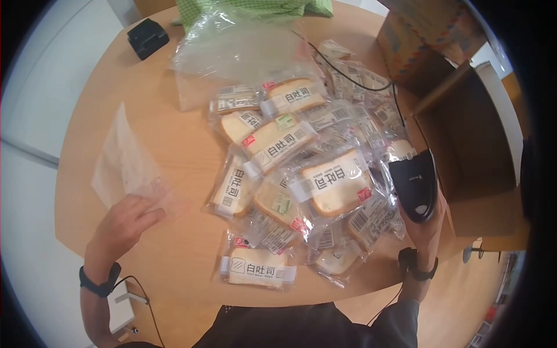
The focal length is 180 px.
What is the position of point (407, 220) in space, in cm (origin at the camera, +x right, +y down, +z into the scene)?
(21.7, 6.0, 19.7)

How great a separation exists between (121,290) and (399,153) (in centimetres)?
189.4

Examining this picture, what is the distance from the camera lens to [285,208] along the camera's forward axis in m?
0.274

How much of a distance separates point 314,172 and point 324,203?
0.047m

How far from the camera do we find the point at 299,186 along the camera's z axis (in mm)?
252

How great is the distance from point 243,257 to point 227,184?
0.449 feet

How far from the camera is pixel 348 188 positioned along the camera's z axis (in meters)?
0.244

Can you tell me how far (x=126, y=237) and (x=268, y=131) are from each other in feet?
0.991

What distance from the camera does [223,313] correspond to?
1.270 ft

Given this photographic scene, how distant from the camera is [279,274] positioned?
0.958 feet

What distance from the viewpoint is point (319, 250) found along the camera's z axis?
0.973 ft

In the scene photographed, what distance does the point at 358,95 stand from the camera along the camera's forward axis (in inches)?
12.99

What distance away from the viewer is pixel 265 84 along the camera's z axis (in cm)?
32.8

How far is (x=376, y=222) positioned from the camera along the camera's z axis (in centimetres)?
27.1

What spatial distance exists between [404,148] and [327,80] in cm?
23.9

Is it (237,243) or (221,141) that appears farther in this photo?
(221,141)

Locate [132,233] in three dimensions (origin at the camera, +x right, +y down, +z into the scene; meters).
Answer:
(-0.199, 0.083, 0.212)

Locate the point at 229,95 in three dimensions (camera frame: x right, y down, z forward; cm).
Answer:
(-7.2, -18.5, 35.6)

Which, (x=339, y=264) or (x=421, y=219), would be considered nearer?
(x=421, y=219)

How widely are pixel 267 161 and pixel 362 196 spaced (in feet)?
0.541
